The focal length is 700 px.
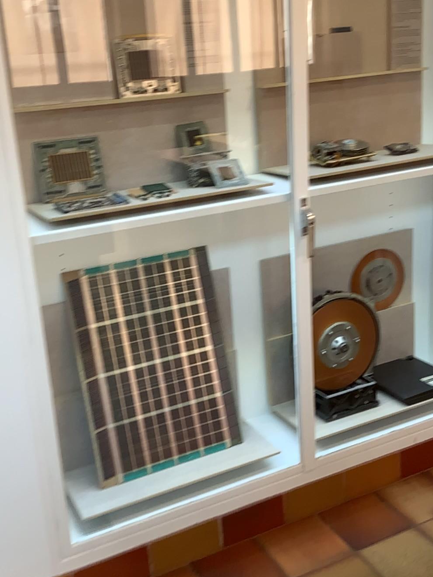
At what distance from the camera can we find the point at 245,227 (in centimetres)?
258

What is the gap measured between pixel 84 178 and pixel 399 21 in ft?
4.48

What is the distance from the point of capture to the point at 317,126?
2.54 metres

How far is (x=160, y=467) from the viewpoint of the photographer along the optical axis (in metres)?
2.40

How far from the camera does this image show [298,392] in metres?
2.36

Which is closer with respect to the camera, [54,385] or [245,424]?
[54,385]

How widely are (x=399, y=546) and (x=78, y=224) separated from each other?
1464mm

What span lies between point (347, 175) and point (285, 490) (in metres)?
1.09

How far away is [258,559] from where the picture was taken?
90.8 inches

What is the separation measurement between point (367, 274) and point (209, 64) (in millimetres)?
1059

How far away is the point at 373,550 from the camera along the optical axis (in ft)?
7.62

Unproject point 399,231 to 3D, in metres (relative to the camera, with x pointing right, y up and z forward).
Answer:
(0.76, 0.24, 2.91)

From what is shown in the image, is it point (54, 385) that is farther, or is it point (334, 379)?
point (334, 379)

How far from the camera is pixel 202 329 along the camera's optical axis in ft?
8.15

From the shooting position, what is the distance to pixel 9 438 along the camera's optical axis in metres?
1.93

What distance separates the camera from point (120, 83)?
216 centimetres

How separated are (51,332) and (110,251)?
33 centimetres

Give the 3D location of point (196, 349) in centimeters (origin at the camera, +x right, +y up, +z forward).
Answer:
(-7, -21, 247)

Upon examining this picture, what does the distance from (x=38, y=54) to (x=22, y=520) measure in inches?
53.3

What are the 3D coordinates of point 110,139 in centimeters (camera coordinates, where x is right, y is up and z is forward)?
(-33, 47, 219)
